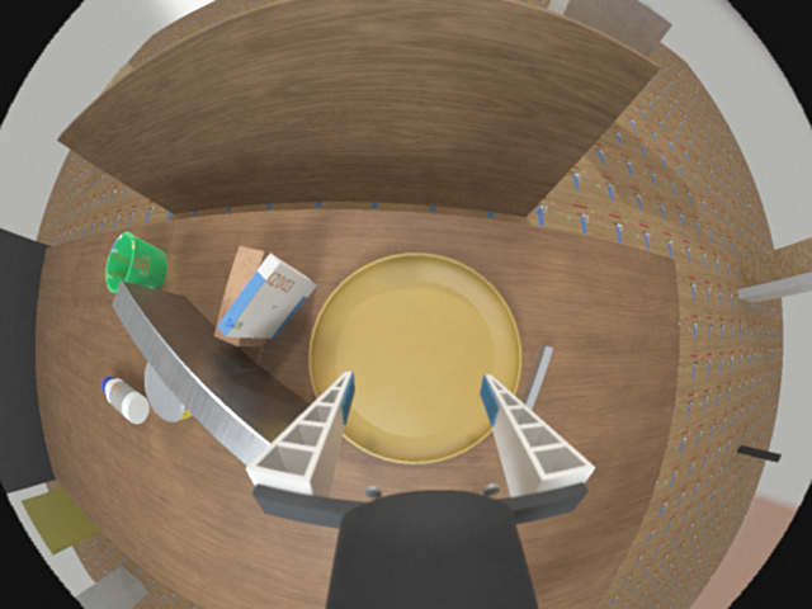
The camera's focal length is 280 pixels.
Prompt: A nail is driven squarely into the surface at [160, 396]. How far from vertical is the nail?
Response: 0 deg.

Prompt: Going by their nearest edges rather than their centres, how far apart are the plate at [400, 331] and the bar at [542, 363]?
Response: 0.8 inches.

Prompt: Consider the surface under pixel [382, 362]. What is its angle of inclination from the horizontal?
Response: 0 deg.

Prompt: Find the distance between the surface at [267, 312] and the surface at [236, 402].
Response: 3.1 inches.

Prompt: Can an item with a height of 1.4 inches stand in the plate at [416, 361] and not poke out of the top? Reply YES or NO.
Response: NO.

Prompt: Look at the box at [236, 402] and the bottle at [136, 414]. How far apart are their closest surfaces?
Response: 5.2 inches.

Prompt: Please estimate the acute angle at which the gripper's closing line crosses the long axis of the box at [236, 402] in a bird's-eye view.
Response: 30 deg.

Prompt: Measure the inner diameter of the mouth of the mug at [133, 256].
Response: 2.8 inches.

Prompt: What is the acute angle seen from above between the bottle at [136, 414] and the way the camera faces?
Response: 78 deg.

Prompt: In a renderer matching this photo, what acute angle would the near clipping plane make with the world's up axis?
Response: 83 deg.

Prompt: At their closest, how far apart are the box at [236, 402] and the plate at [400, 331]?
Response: 0.4 inches.

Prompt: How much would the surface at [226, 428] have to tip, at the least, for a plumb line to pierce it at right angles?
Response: 0 deg.

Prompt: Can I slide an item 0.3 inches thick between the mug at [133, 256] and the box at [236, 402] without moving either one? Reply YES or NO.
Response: YES.

